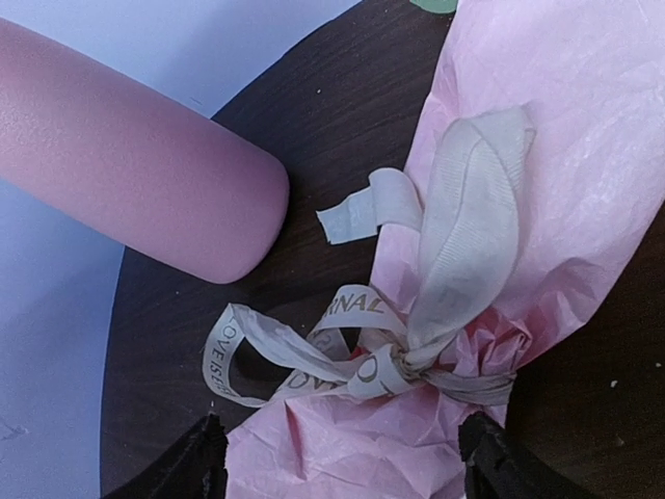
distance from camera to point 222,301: 30.2 centimeters.
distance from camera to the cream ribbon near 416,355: 12.5 centimeters.
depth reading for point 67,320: 49.9 centimeters.
